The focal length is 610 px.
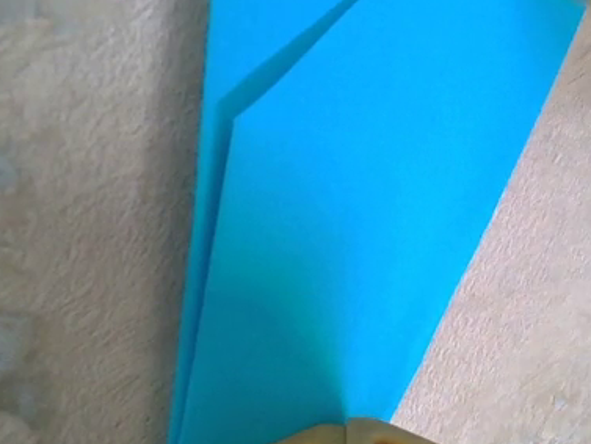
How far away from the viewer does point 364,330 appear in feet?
0.29

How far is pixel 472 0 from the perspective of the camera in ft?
0.27

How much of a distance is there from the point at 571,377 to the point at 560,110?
0.06 meters

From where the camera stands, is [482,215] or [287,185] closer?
[287,185]

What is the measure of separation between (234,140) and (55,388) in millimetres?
34

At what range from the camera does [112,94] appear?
6.3cm

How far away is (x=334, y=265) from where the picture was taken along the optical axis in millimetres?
82

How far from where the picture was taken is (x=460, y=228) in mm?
94

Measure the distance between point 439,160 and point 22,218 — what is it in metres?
0.06

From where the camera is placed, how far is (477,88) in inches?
3.44

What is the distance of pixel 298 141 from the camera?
7.4 centimetres

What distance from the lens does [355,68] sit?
75 mm

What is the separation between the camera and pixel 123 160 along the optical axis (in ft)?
0.21

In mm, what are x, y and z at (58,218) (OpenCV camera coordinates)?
(-24, 0, 64)

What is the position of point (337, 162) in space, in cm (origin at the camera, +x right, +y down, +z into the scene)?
(0.5, -0.8, 7.8)

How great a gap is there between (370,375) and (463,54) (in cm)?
4.9

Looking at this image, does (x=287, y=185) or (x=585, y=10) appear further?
(x=585, y=10)

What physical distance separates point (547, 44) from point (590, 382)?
0.260 feet

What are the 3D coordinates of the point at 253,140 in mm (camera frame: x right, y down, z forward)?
(-5, -9, 71)

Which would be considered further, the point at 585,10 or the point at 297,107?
the point at 585,10

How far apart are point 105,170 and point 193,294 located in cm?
1.8
